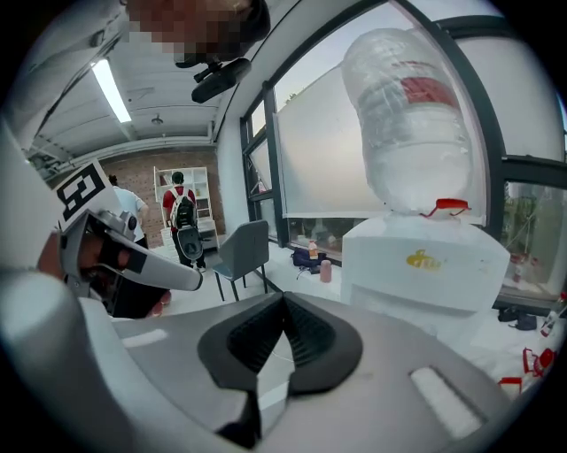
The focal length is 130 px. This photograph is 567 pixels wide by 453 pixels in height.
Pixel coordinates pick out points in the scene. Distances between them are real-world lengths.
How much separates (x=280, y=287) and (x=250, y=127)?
8.138ft

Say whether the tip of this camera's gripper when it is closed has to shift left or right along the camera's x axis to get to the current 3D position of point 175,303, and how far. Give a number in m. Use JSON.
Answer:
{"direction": "left", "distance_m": 1.190}

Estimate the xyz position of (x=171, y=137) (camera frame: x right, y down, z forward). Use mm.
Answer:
(-2223, -1790, 1892)

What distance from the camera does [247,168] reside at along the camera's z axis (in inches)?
84.72

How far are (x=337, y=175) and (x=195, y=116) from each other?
2.866 meters

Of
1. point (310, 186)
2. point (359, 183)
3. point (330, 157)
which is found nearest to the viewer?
point (359, 183)

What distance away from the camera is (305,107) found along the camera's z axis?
0.988m

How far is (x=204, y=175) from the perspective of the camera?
251.8cm

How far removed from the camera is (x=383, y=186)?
23.3 cm

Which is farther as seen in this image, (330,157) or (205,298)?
(205,298)

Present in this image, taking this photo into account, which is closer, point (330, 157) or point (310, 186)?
point (330, 157)

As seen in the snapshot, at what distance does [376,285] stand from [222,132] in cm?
300.5

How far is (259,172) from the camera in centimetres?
200.8

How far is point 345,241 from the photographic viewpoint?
0.786 feet

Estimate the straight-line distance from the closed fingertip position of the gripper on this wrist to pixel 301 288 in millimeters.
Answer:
963

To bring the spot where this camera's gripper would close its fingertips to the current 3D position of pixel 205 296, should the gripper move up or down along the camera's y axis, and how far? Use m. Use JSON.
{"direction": "down", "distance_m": 0.741}

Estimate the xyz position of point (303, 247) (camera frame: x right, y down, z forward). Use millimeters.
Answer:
(217, 215, 1392)

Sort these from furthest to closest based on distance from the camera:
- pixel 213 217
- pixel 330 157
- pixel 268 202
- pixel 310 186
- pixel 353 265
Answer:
pixel 213 217 → pixel 268 202 → pixel 310 186 → pixel 330 157 → pixel 353 265

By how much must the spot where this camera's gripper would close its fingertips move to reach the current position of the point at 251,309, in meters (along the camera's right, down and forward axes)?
(-0.014, 0.001, -0.028)

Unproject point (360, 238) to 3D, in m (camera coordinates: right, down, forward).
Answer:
(0.136, 0.020, 0.216)

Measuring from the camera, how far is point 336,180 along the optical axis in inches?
37.55

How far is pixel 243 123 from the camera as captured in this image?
2.001 m

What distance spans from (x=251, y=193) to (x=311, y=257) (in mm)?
1627

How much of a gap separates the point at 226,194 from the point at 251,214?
69.2cm

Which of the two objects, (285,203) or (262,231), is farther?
(285,203)

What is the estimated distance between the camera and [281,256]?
134.6cm

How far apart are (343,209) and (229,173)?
6.307ft
